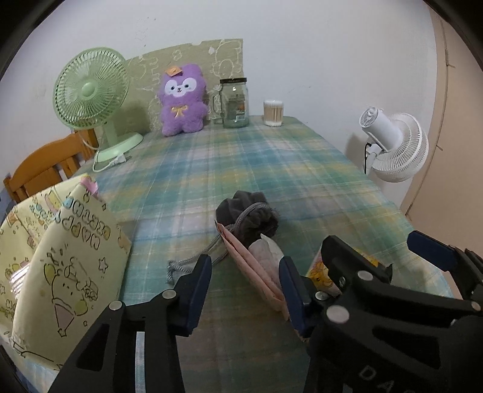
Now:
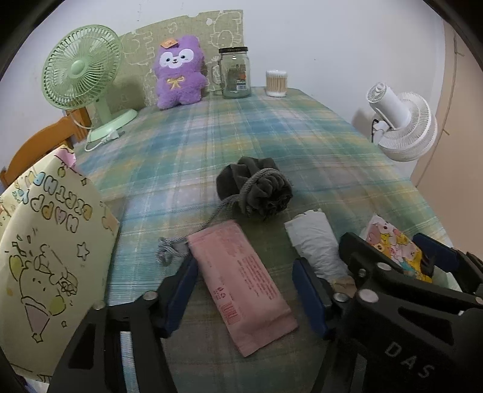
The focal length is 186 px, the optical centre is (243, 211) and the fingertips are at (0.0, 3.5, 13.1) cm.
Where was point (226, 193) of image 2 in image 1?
[224, 222]
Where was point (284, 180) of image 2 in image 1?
[271, 212]
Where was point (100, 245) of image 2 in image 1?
[116, 261]
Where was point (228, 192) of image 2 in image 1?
[225, 221]
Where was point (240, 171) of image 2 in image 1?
[235, 205]
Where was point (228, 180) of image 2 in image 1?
[225, 212]
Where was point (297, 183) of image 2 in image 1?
[285, 212]
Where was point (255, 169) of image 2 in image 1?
[248, 202]
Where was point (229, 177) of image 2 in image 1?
[226, 210]
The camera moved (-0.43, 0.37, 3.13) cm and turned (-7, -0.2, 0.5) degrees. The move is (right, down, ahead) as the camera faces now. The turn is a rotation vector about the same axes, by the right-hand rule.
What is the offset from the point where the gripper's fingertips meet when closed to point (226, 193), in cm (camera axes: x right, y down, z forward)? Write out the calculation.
Match in image 1: (224, 222)
Lens distortion: small
Without the rotation = (224, 222) rotated by (7, 0.2, -0.5) degrees = (225, 199)
Shift in y = 199 - 193 = 6 px, too small to triangulate
Estimated depth ≈ 14.8 cm
Right of the camera = (x - centre x) · depth / focal length = (226 - 243) · 14.8 / 186 = -1.4 cm
Down from the camera = (y - centre y) · depth / focal length = (193 - 211) · 14.8 / 186 = -1.4 cm
Offset = (right, down, depth) - fingertips = (-1.4, -1.4, 14.8) - (0.0, 3.5, 13.1) = (-1.4, -4.9, 1.7) cm
Between the fingers? no
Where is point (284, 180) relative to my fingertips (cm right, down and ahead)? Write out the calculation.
Match in image 1: (271, 212)
Lens distortion: small
Without the rotation = (271, 212) rotated by (7, 0.2, -0.5) degrees = (272, 189)
Shift in x = 272 - 284 = -12 px
Pixels from centre = 272 - 243 = 29 px
Depth = (focal length · move right - pixels from centre · move ahead) / shift = (186 · (-0.43) - 29 · 3.13) / (-12) = (-79.98 - 90.77) / (-12) = -170.75 / (-12) = 14.2 cm
Right of the camera = (x - centre x) · depth / focal length = (284 - 243) · 14.2 / 186 = 3.1 cm
Down from the camera = (y - centre y) · depth / focal length = (180 - 211) · 14.2 / 186 = -2.4 cm
Offset = (right, down, depth) - fingertips = (3.1, -2.4, 14.2) - (0.0, 3.5, 13.1) = (3.1, -5.9, 1.1) cm
Between the fingers? no
